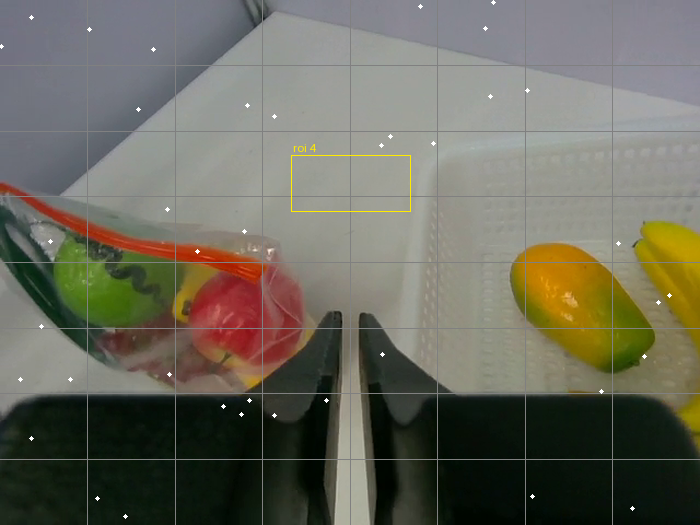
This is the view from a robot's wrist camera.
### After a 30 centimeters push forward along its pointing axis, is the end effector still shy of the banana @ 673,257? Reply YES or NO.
NO

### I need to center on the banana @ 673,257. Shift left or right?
The answer is right.

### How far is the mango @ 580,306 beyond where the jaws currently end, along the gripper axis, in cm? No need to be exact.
9 centimeters in the pointing direction.

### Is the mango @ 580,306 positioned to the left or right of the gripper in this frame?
Right, no doubt.

